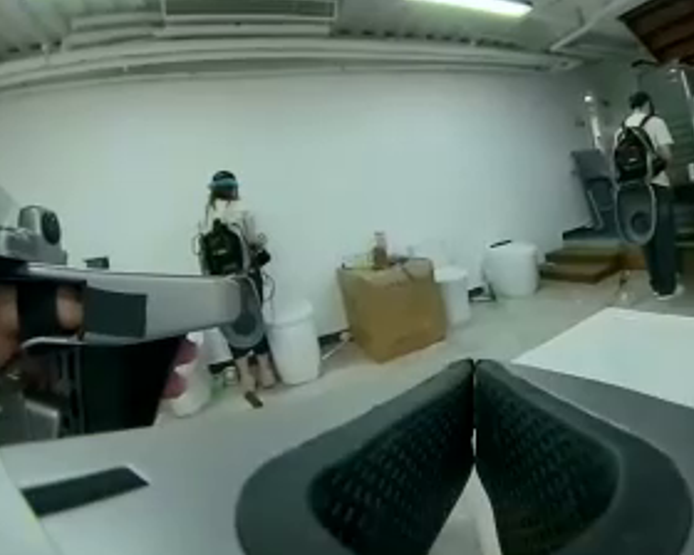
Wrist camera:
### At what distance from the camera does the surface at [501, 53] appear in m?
3.16 m

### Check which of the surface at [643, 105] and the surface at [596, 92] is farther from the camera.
the surface at [596, 92]

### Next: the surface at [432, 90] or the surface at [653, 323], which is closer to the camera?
the surface at [653, 323]

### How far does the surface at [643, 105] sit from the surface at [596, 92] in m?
2.80 m

